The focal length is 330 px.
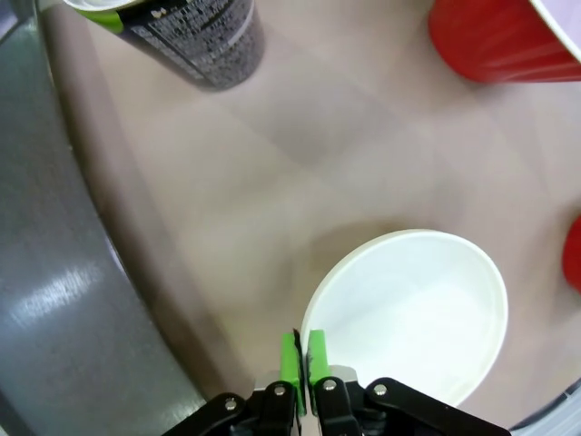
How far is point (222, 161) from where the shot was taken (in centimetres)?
16.7

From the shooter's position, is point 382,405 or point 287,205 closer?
point 382,405

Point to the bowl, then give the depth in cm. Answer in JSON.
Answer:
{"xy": [418, 310], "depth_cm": 16.0}

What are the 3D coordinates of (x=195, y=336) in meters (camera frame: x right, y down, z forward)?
(-0.053, 0.068, 0.188)

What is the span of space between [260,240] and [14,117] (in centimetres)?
17.3

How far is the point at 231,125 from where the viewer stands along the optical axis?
163 mm

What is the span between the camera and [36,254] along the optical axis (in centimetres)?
16.8

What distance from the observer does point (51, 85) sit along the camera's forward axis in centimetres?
14.5

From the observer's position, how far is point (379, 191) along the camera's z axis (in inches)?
7.05

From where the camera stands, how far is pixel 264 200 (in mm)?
174

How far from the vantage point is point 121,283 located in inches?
6.88

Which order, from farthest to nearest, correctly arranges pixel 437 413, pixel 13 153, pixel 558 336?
pixel 558 336
pixel 13 153
pixel 437 413

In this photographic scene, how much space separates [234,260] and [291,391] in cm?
9.7

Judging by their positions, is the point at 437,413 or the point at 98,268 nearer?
the point at 437,413

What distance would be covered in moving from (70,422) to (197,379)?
142mm

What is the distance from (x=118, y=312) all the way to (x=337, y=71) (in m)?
0.188

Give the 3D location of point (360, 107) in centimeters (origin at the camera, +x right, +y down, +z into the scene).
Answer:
(4.2, -6.3, 16.7)

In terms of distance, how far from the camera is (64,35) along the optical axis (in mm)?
138
